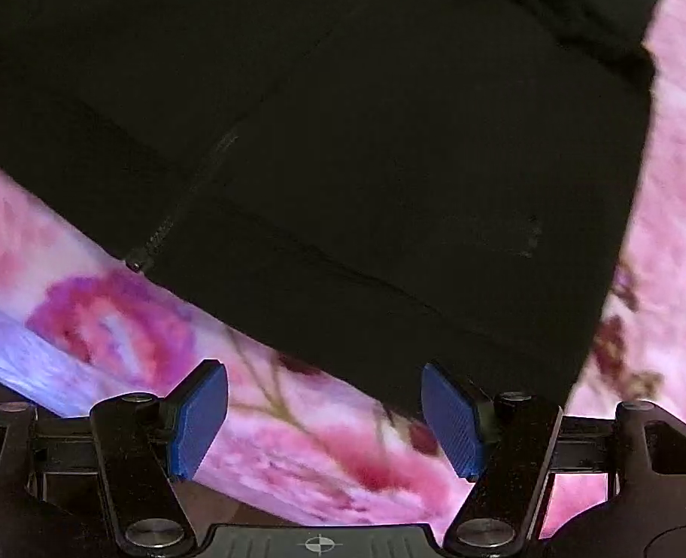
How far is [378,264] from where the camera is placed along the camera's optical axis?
0.973 feet

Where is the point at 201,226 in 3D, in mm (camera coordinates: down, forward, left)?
(-27, 279, 73)

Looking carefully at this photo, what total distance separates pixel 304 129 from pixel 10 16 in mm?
208

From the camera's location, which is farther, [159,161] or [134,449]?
[159,161]

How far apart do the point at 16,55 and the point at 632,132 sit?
436mm

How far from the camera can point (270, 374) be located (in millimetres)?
271

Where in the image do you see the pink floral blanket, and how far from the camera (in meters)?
[55,257], 0.259 meters

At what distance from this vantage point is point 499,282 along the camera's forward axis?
0.312 meters

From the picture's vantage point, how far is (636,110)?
388 mm

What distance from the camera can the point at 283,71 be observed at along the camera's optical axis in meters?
0.321

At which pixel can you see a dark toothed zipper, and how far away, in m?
[186, 205], 0.280 m

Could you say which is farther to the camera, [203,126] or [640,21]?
[640,21]

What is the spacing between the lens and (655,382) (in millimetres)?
329

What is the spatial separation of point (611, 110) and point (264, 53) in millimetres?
263

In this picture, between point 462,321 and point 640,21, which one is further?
point 640,21

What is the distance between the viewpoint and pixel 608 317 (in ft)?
1.090

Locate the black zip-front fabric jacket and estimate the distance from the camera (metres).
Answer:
[291,77], 0.321 metres

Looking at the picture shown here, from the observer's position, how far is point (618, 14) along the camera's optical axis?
0.424 meters

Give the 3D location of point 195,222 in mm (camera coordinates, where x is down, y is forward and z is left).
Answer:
(-29, 279, 76)

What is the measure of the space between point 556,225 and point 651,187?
12.9cm
